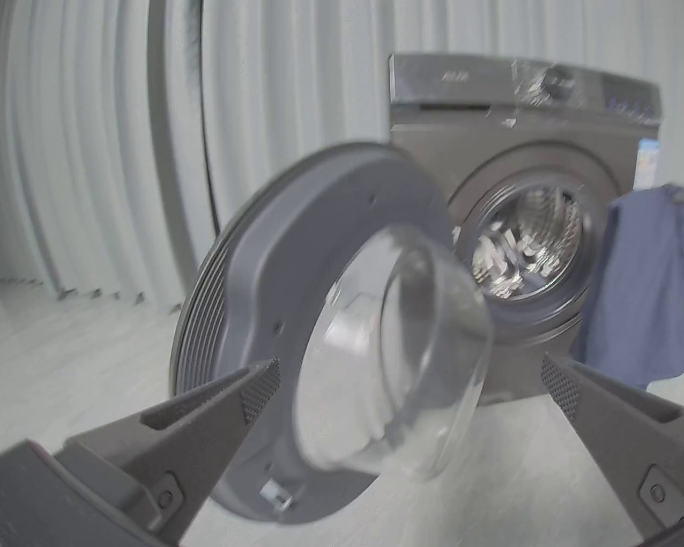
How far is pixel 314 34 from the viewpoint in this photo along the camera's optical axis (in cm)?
74.6

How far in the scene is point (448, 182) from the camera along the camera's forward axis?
433 millimetres

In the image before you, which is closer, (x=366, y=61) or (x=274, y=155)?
(x=366, y=61)

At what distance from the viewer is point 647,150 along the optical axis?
31.1 centimetres

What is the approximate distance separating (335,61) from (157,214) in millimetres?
883

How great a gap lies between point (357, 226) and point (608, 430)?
0.204m

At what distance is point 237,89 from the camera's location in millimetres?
870

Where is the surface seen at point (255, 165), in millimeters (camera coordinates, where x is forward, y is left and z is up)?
(1012, 341, 394)

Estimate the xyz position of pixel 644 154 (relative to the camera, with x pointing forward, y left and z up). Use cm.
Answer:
(31.7, -60.1, 21.7)

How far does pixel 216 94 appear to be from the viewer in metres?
0.866

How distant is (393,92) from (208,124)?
0.835m

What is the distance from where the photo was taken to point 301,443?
0.754 feet

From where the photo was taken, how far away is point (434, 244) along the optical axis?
1.144ft

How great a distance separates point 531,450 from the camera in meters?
0.540

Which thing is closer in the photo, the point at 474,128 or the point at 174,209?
the point at 474,128

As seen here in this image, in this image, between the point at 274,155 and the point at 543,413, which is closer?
the point at 543,413

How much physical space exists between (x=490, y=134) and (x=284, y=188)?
0.380 meters

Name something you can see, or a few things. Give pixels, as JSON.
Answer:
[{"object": "blue garment", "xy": [646, 287]}]
